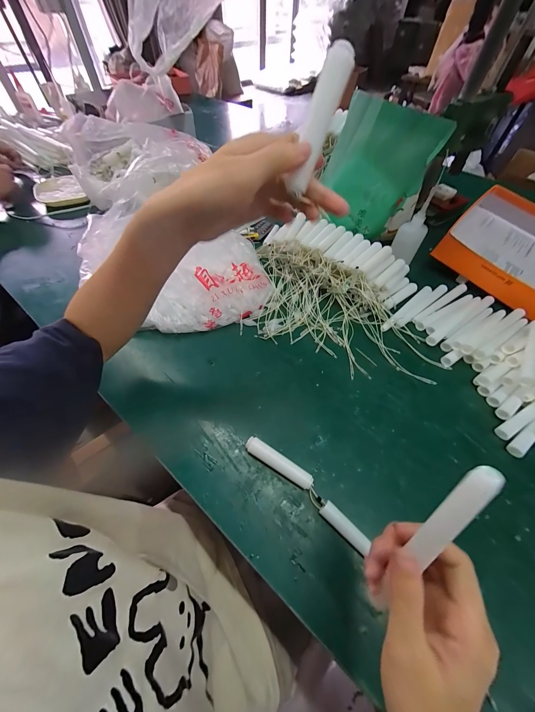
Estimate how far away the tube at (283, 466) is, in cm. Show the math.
Opposite edges: (247, 441), (312, 486)
Physical span ≈ 9.6 cm
Apparent span = √((312 − 247)² + (486 − 441)²) = 79 px
Focal length ≈ 260 px
Distance from the camera = focal length × physical span ÷ apparent span = 260 × 9.6 ÷ 79 = 31.6 cm
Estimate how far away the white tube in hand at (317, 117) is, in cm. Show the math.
Opposite edges: (348, 41), (291, 193)
Physical span ≈ 11.8 cm
Apparent span = √((348 − 291)² + (193 − 41)²) = 162 px
Distance from the camera = focal length × physical span ÷ apparent span = 260 × 11.8 ÷ 162 = 18.9 cm
